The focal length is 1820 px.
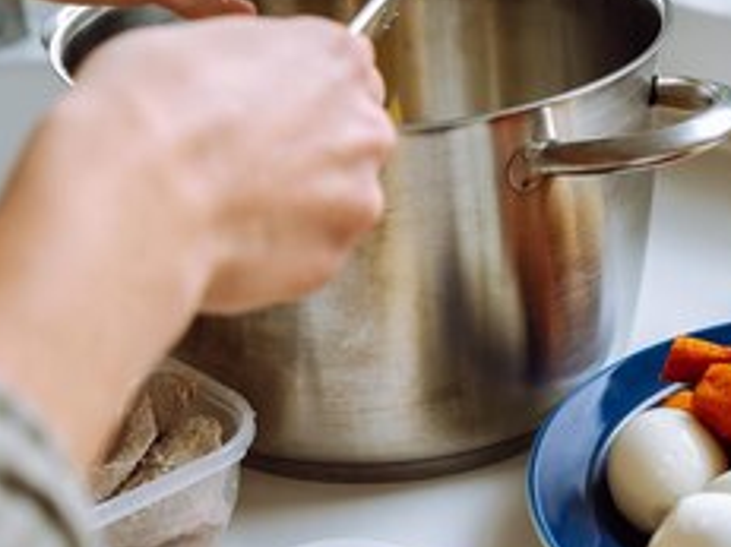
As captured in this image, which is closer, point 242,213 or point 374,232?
point 242,213

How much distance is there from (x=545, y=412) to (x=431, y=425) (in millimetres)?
52

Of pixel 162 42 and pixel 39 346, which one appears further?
pixel 162 42

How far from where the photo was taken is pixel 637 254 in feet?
2.47

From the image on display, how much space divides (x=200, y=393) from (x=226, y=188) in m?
0.28

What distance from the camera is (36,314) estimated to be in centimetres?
38

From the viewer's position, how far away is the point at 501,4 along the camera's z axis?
2.83 feet

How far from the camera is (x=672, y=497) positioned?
2.13ft

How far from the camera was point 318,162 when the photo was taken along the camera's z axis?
0.48 m

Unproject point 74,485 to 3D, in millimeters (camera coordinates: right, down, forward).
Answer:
(-57, 42, 356)

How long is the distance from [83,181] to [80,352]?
0.14 ft

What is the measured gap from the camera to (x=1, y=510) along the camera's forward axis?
33 cm

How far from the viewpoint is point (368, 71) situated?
522 millimetres

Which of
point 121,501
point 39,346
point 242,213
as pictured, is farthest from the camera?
point 121,501

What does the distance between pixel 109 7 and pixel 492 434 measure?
25cm

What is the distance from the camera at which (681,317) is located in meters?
0.85

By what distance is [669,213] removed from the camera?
96cm

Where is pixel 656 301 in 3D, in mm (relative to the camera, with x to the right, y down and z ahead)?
(138, 14, 863)

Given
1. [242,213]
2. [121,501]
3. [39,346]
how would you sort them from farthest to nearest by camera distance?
[121,501] > [242,213] > [39,346]

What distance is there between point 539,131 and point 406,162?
0.17 feet

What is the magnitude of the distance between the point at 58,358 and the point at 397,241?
0.97ft

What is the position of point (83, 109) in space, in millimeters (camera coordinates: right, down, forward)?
(-66, -38, 429)
